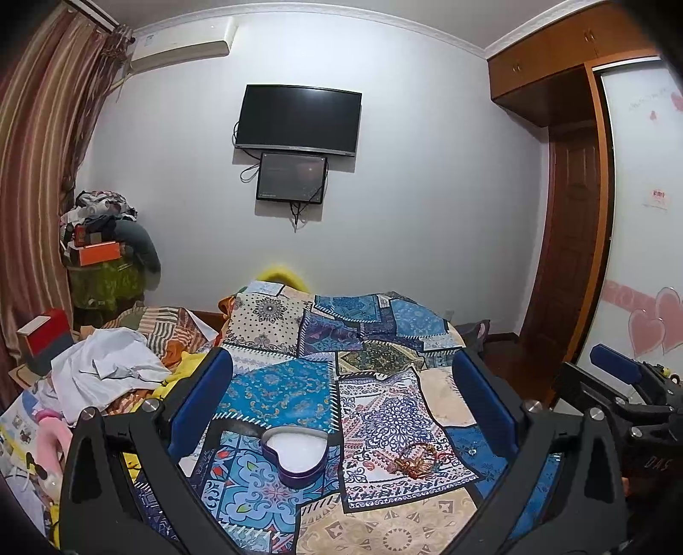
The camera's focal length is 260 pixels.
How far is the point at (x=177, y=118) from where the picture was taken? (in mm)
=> 1278 millimetres.
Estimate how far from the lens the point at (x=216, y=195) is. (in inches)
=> 57.7 inches.
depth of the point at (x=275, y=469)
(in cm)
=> 28.8 centimetres.
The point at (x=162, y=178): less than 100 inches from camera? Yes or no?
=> Yes.
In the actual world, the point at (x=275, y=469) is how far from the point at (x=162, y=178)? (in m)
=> 1.802 metres.
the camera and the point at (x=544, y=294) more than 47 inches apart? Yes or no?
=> Yes.
